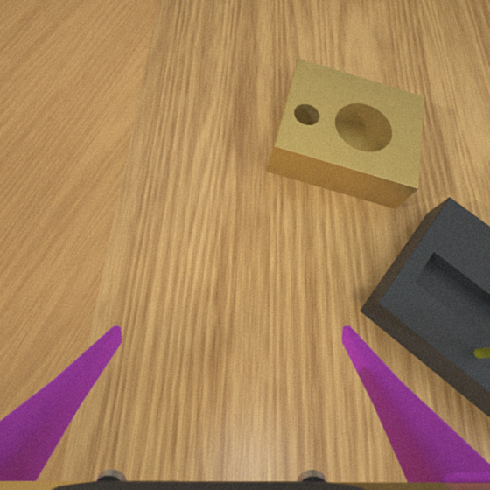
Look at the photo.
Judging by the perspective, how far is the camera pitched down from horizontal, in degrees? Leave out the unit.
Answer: 67
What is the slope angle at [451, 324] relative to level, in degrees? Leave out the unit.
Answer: 0
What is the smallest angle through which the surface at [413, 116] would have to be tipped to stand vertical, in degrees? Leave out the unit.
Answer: 90
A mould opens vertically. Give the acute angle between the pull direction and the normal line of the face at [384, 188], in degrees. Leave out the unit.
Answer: 90
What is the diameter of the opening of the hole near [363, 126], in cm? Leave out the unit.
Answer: 4.3
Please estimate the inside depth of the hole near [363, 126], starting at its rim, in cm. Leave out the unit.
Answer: 2.0
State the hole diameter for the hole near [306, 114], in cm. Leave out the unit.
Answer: 1.9
